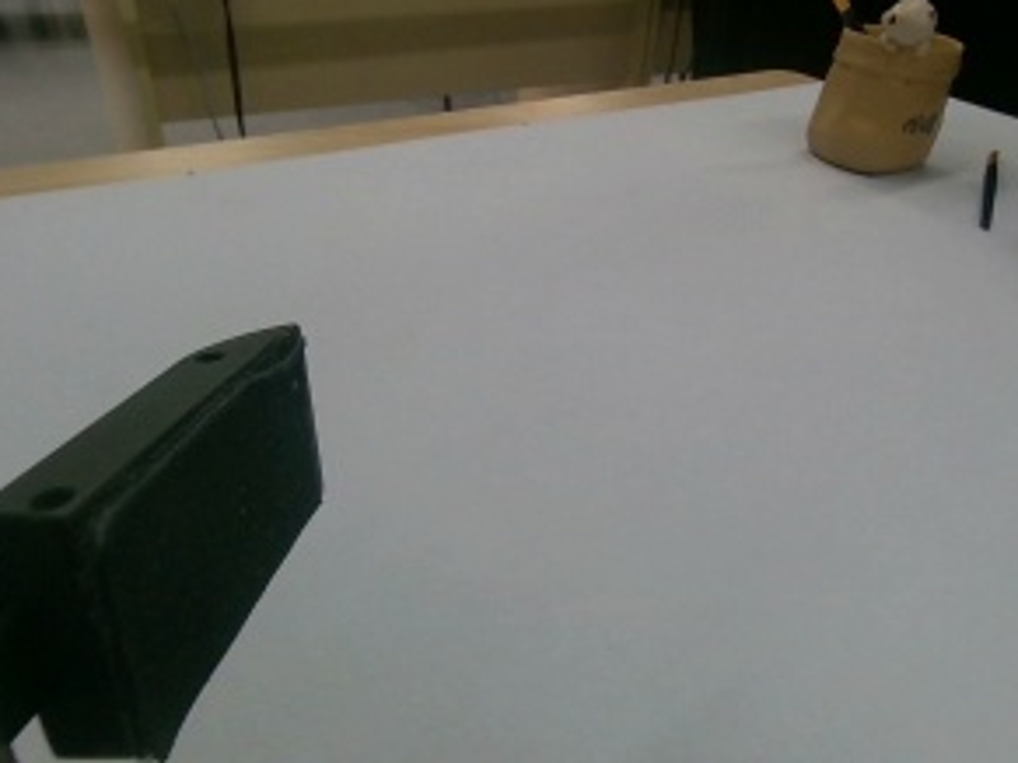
[request] how wide would u say the tan sack-shaped pot is
Give it in millimeters. Number only.
[reply] 75
[request] What depth does the camera see the tan sack-shaped pot at in millimeters? Number only.
[reply] 447
